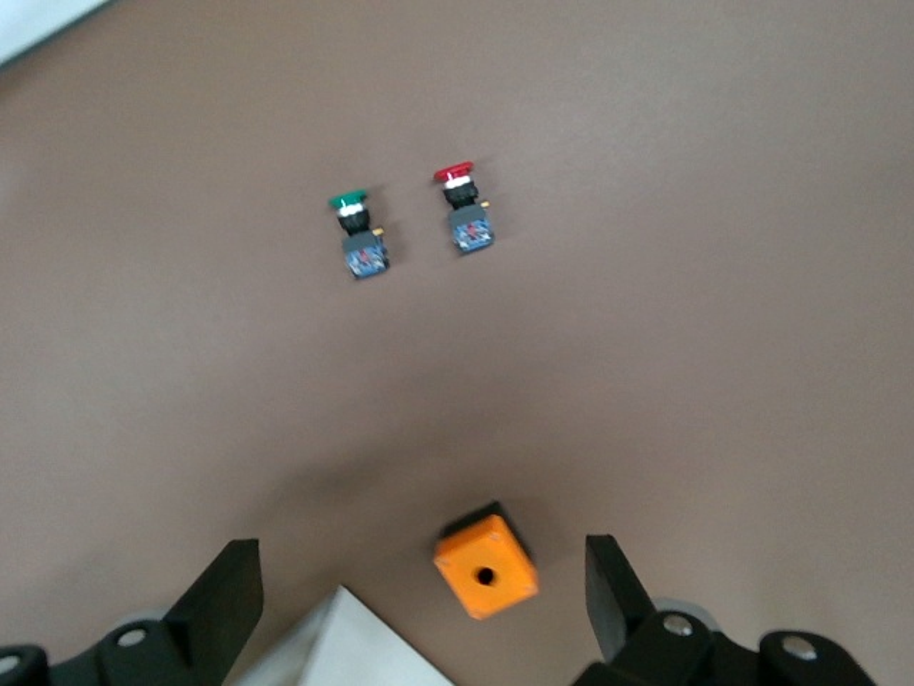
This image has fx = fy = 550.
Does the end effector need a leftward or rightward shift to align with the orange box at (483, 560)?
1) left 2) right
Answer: 2
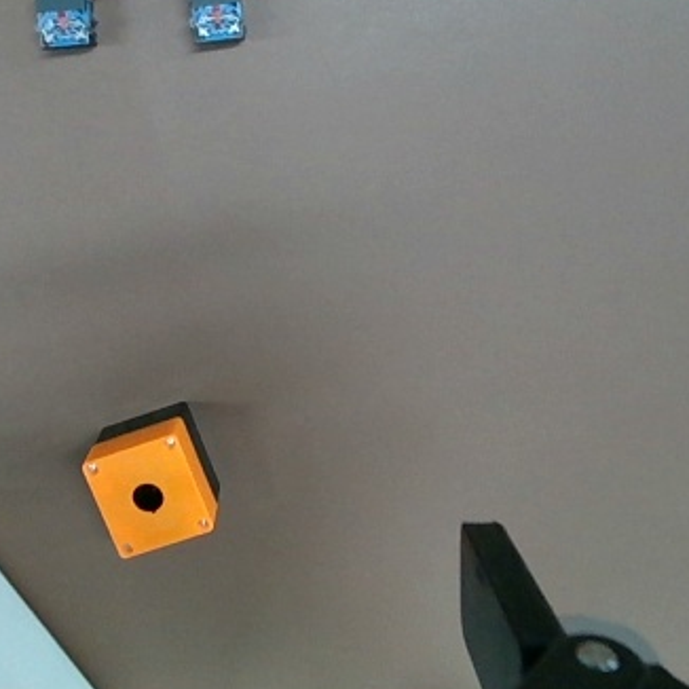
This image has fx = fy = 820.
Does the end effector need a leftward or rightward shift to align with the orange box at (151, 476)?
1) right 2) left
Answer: 2
